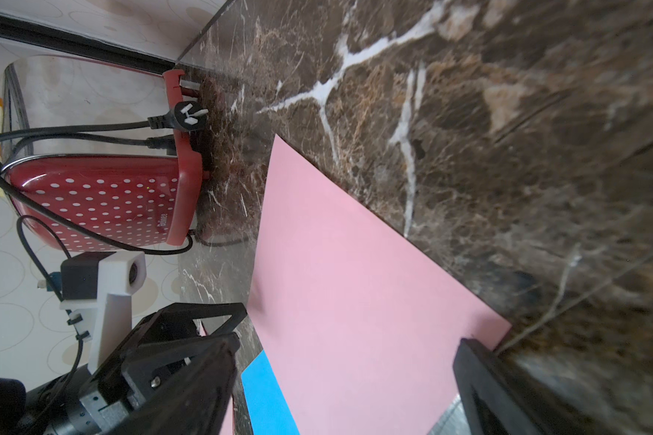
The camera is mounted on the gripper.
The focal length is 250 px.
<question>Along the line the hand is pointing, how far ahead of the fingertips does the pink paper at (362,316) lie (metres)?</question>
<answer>0.038 metres</answer>
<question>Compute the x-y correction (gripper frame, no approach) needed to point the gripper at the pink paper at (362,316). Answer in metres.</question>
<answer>0.009 metres to the right; 0.024 metres down</answer>
